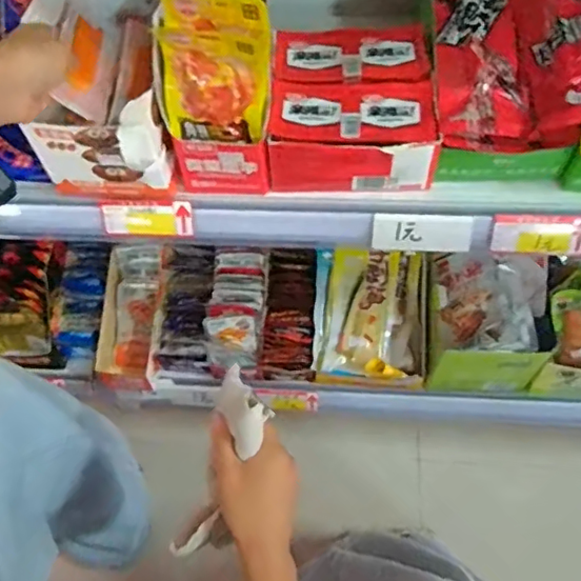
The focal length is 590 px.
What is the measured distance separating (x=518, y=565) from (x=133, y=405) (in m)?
0.838

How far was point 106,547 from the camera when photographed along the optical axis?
82.4 centimetres

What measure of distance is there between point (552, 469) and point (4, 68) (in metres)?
1.215

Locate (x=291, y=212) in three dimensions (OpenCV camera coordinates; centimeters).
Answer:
(0.1, -7.4, 55.6)

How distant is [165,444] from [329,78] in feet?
2.201

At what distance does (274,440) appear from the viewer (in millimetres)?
498

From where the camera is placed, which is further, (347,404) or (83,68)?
(347,404)

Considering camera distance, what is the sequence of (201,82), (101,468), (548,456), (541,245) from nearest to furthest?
(201,82), (541,245), (101,468), (548,456)

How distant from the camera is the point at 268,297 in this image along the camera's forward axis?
823 millimetres

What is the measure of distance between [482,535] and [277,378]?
752 mm

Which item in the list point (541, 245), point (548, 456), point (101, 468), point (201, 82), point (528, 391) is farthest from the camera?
point (548, 456)

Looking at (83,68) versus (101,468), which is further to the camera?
(101,468)

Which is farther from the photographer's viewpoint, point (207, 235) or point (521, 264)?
point (521, 264)

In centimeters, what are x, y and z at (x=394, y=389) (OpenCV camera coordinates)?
(14.3, 13.7, 80.7)

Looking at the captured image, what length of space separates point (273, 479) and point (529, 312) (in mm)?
409

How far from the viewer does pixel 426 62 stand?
1.766 feet

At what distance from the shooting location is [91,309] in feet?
2.734

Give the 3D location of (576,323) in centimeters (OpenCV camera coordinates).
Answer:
(34.3, 4.0, 70.4)

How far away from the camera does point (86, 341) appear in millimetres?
817

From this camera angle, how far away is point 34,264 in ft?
2.678

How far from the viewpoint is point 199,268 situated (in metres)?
0.830

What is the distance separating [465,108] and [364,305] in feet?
1.125

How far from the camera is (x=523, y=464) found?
4.143ft
